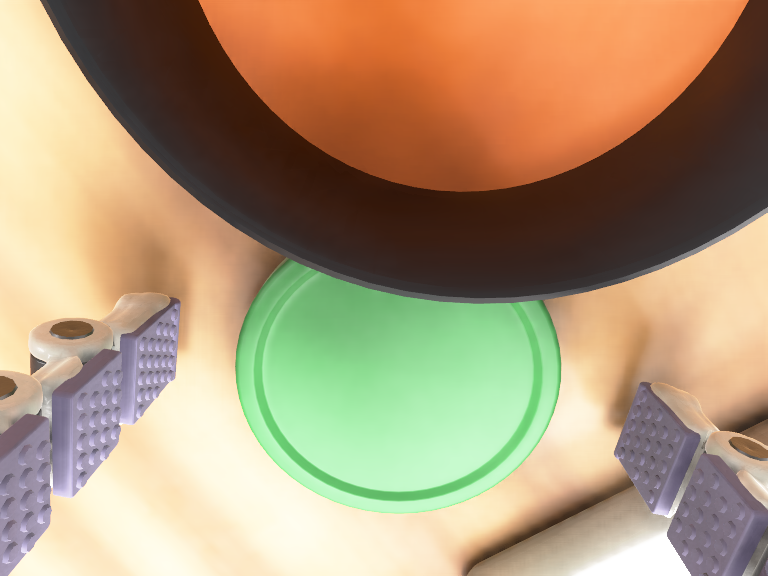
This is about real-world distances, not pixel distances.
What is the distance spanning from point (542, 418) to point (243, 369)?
7.9cm

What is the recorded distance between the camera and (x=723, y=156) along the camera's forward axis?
0.107 m

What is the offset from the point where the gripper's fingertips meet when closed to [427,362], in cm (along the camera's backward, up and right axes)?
(0.0, 0.4, 0.6)

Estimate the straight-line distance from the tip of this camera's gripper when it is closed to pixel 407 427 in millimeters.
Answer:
16

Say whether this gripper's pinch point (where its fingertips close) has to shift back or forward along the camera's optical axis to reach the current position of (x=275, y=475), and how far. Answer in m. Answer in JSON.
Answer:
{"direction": "forward", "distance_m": 0.022}

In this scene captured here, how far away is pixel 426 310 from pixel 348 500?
0.198 feet

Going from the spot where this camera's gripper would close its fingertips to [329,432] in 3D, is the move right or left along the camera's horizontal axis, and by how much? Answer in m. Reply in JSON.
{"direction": "left", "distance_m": 0.020}

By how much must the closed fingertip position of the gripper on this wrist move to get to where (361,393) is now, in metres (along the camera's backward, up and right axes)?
(-0.004, -0.005, -0.011)

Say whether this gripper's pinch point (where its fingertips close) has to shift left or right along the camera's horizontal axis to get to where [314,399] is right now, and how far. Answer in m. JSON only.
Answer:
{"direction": "left", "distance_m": 0.024}

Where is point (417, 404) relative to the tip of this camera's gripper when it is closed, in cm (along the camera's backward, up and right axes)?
(-0.4, -0.8, 0.3)

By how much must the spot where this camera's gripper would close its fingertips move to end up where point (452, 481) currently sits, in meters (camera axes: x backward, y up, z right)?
(-0.012, -0.031, 0.014)

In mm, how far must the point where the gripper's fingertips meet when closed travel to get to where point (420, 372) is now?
4

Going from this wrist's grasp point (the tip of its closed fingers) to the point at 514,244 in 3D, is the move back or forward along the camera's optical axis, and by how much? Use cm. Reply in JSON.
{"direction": "back", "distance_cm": 3.4}

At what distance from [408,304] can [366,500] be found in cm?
5.9

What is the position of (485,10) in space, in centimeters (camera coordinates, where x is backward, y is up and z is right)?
(-12.1, 5.9, 2.1)

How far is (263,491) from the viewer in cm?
17.2

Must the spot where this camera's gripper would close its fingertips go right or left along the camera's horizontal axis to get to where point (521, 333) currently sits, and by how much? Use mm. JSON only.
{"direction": "right", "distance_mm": 29}

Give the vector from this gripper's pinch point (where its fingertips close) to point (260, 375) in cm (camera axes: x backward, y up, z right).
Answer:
(-0.2, 0.0, -3.8)

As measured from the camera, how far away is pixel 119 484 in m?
0.172

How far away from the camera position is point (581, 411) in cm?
16.0
